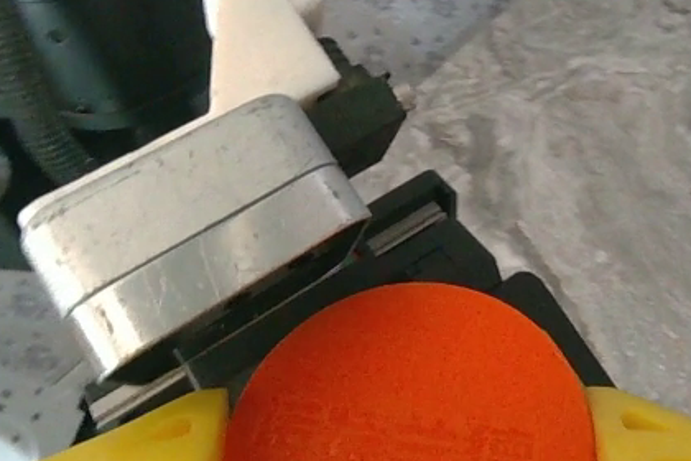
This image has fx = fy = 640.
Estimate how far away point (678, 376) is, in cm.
40.5
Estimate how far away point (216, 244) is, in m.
0.085
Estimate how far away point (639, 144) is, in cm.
53.3
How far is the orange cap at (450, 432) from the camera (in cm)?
7.9
